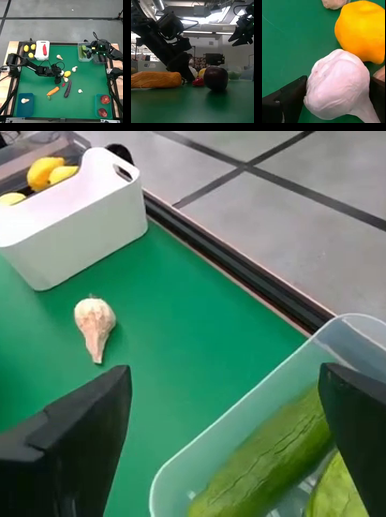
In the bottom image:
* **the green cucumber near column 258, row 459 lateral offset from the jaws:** Right 3.7 centimetres
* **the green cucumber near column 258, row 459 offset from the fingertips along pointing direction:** 8.9 centimetres
